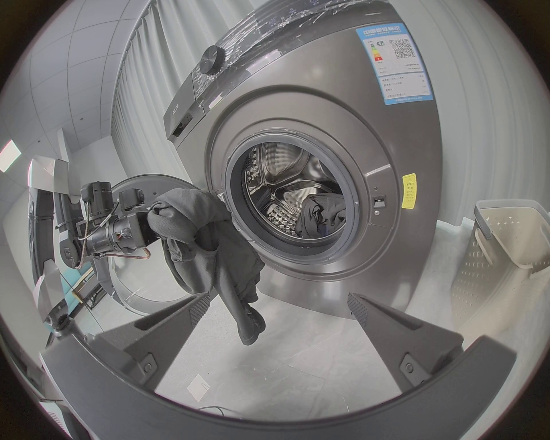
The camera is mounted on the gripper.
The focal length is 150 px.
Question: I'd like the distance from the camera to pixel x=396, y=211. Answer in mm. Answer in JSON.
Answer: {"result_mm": 196}

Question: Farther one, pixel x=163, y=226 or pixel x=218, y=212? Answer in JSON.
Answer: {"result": "pixel x=218, y=212"}

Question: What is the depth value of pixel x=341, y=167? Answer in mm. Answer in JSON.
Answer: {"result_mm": 210}

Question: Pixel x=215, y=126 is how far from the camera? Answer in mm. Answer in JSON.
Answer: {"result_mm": 274}

